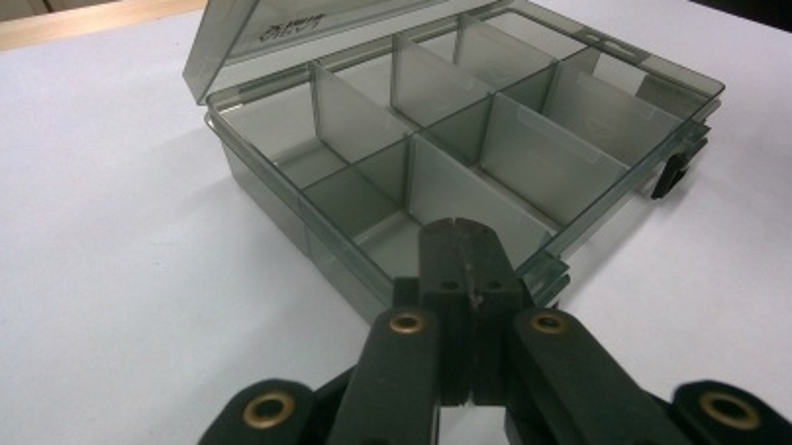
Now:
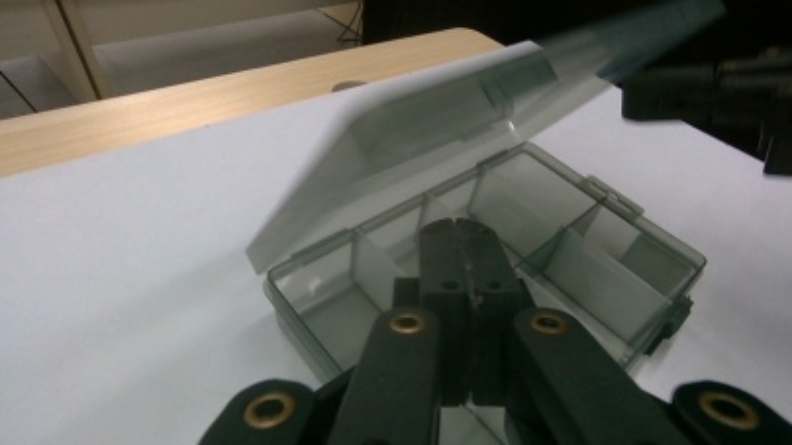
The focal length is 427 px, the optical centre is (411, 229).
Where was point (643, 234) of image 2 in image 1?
[649, 74]
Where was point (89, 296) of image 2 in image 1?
[24, 159]
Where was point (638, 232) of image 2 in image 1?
[643, 73]
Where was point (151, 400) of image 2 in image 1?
[89, 248]
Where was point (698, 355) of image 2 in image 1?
[718, 203]
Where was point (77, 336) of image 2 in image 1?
[8, 193]
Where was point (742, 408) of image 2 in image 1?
on the gripper
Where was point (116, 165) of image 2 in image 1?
[64, 50]
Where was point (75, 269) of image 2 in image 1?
[10, 136]
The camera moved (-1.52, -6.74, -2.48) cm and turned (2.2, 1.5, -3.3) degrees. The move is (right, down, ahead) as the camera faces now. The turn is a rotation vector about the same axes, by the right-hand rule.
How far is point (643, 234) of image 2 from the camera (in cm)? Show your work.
Same point in image 1: (649, 74)
Lens distortion: small
With the camera's turn undone = (649, 74) rotated by (-2.2, -1.5, 3.3) degrees = (640, 108)
Parallax in y = 108 - 234 = -126 px
Pixels from centre = 108 - 229 = -121 px
Depth = (focal length × move down - pixels from centre × move ahead) / parallax = (427 × (-6.74) - (-121) × (-2.48)) / (-126) = (-2877.98 - 300.08) / (-126) = -3178.06 / (-126) = 25.2 cm
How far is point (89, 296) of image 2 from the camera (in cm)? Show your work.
Same point in image 1: (24, 159)
Lens distortion: small
With the camera's turn undone = (24, 159) rotated by (-2.2, -1.5, 3.3) degrees = (10, 151)
Parallax in y = 151 - 296 = -145 px
Pixels from centre = 151 - 229 = -78 px
Depth = (focal length × move down - pixels from centre × move ahead) / parallax = (427 × (-6.74) - (-78) × (-2.48)) / (-145) = (-2877.98 - 193.44) / (-145) = -3071.42 / (-145) = 21.2 cm
